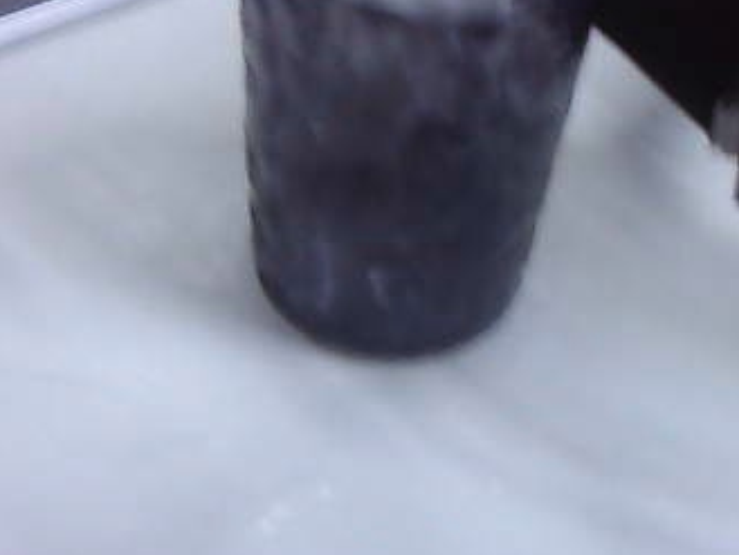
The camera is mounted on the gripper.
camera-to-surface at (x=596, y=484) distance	240 millimeters
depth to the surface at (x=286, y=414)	247 millimeters
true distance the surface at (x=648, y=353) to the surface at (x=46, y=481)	151 millimeters
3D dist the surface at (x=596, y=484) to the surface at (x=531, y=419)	23 millimeters
